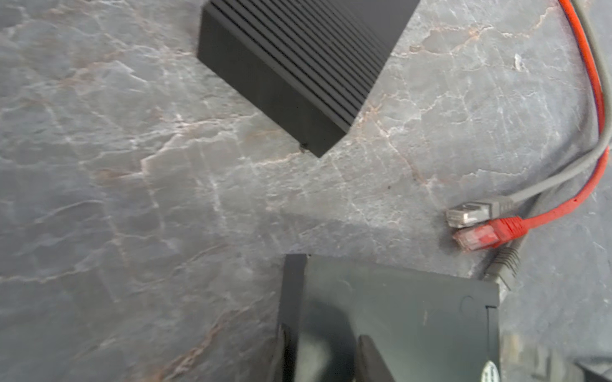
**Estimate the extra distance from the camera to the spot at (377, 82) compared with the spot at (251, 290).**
around 4.6 centimetres

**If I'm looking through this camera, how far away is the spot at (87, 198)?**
around 9.9 centimetres

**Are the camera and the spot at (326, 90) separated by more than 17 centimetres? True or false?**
false

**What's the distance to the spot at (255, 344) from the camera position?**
around 10.9 centimetres

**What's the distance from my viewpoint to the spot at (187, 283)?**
around 10.5 centimetres

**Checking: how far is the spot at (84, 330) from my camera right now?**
around 9.2 centimetres

